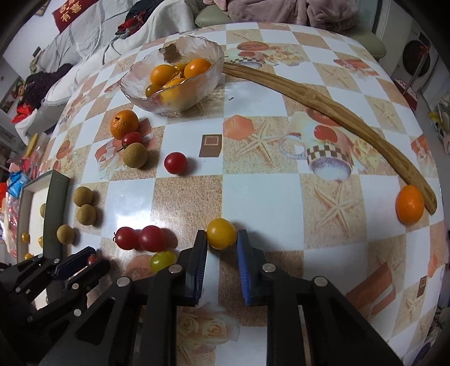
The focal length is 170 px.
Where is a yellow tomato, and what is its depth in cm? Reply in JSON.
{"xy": [221, 233], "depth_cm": 11.4}
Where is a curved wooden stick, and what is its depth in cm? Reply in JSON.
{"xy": [300, 93], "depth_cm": 15.1}
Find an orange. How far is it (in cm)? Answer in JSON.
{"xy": [197, 66], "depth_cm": 15.6}
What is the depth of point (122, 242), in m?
0.13
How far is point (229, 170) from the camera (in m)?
0.15
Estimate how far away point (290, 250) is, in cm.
12.0
